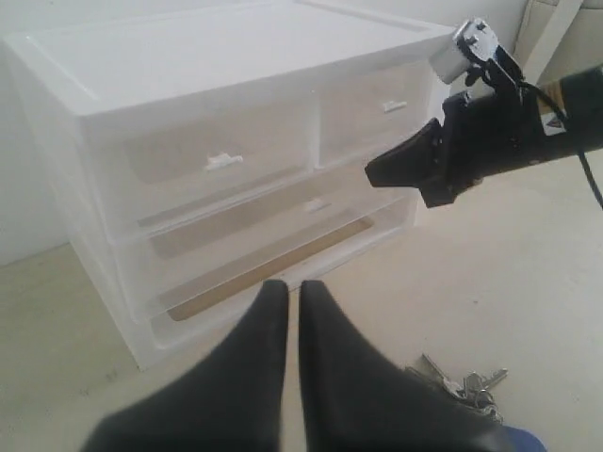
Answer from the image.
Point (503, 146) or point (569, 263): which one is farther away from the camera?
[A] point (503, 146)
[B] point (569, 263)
[B]
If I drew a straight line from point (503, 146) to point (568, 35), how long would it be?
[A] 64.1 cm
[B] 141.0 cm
[A]
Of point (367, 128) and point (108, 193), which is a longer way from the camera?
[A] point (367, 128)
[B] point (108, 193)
[A]
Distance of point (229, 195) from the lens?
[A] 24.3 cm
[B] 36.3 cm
[B]
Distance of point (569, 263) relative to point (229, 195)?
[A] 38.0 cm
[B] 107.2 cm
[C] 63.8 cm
[A]
